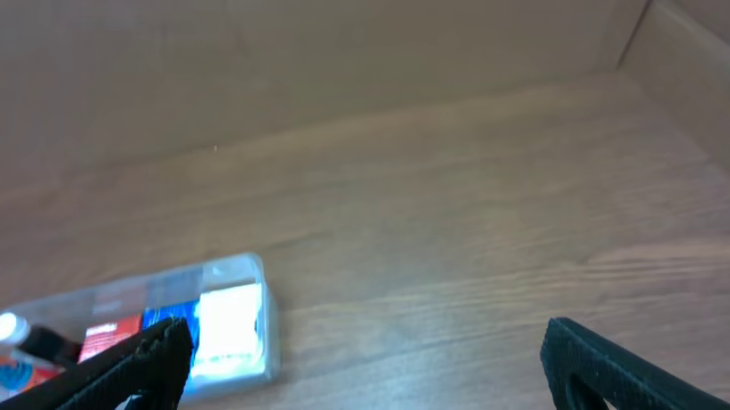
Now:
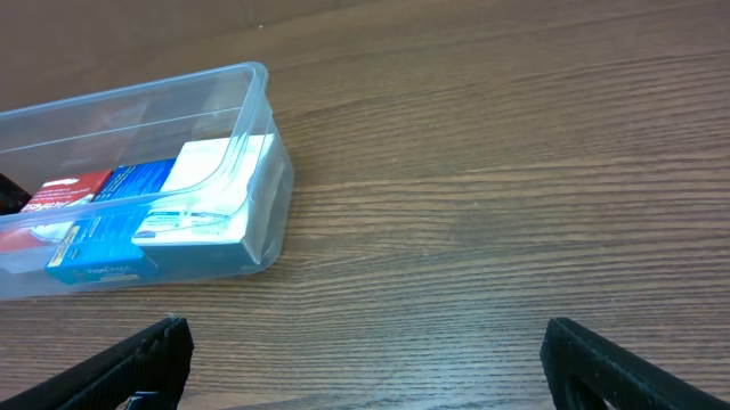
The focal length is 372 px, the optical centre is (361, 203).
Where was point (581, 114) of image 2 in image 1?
[447, 247]
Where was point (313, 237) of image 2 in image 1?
[298, 352]
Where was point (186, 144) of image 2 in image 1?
[201, 295]
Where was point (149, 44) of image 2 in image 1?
[114, 161]
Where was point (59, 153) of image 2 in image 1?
[102, 310]
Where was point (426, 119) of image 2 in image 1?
[357, 251]
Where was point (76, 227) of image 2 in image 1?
hidden
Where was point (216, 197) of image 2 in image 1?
[238, 343]
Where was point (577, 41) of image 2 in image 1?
[446, 182]
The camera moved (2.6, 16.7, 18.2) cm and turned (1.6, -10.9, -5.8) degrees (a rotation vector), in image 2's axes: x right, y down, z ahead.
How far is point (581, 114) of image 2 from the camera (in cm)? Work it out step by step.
In image 1: (447, 247)
Lens distortion: small
Without the rotation = (447, 247) rotated by (-1.6, 10.9, 5.8) degrees = (520, 274)
Disparity in y = 274 - 114 = 160 px
Pixels from centre = 274 - 203 = 71 px
Depth = (focal length × move down - pixels from centre × move ahead) / disparity = (372 × 16.7 - 71 × 18.2) / 160 = (6212.4 - 1292.2) / 160 = 4920.2 / 160 = 30.8 cm
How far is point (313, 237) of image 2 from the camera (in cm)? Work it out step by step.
In image 1: (298, 352)
Lens distortion: small
Without the rotation = (298, 352) rotated by (-1.6, 10.9, 5.8) degrees = (354, 358)
Disparity in y = 358 - 237 = 121 px
Pixels from centre = 358 - 203 = 155 px
Depth = (focal length × move down - pixels from centre × move ahead) / disparity = (372 × 16.7 - 155 × 18.2) / 121 = (6212.4 - 2821) / 121 = 3391.4 / 121 = 28.0 cm
